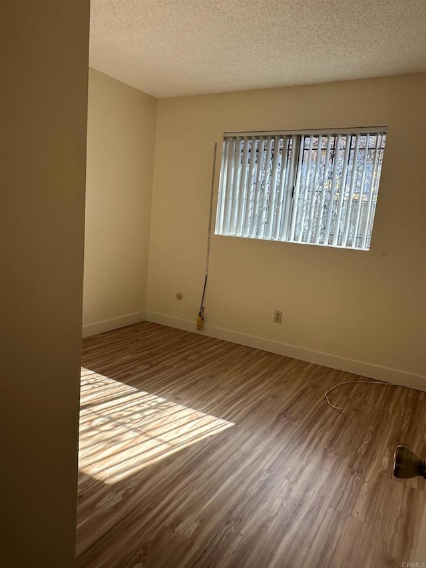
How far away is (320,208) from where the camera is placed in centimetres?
368

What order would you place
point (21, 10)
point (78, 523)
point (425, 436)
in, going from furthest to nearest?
1. point (425, 436)
2. point (78, 523)
3. point (21, 10)

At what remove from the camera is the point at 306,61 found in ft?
10.1

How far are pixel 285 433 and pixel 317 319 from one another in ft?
4.92

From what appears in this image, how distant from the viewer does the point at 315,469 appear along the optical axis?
2160 millimetres

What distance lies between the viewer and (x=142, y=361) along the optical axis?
3.49 m

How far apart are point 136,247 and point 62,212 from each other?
3.72 metres

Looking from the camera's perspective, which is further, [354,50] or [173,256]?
[173,256]

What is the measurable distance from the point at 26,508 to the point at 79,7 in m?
1.14

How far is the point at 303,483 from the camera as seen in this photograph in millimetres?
2033

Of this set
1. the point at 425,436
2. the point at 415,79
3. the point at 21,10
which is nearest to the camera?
the point at 21,10

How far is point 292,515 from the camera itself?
1795 millimetres

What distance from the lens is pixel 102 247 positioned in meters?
4.11

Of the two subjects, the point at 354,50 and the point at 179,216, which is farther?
the point at 179,216

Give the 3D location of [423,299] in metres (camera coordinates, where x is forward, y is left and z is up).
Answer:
(3.27, -1.72, -0.13)

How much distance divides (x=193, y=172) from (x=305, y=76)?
4.87 feet

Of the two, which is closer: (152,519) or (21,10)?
(21,10)

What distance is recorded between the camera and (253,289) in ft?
13.4

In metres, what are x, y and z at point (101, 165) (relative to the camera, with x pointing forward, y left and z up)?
(3.92, 1.09, 1.16)

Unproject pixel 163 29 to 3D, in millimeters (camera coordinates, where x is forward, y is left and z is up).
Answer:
(2734, 339, 1740)

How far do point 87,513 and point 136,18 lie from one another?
286cm

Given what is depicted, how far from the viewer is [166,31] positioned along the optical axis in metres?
2.76

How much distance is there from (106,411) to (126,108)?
9.93 feet
